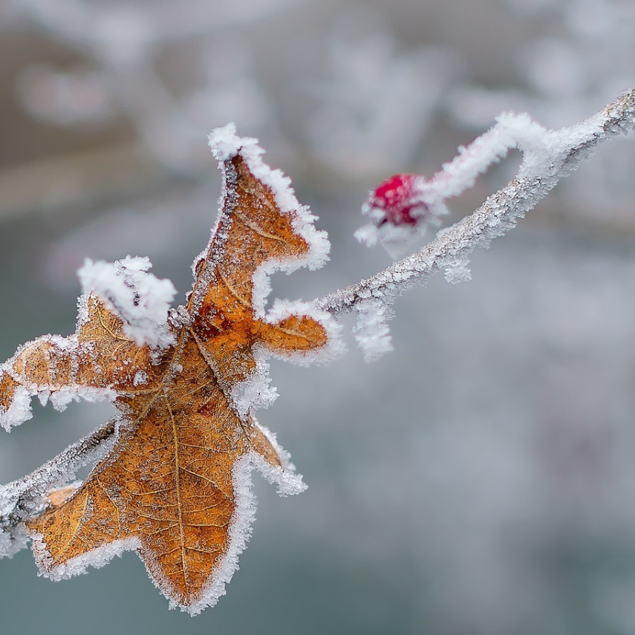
### Jaw opening for the brown oak leaf at (174, 391)?
33 mm

### Estimate the camera's range to the brown oak leaf at (174, 391).
102 mm

### Length of the brown oak leaf at (174, 391)?
50 mm

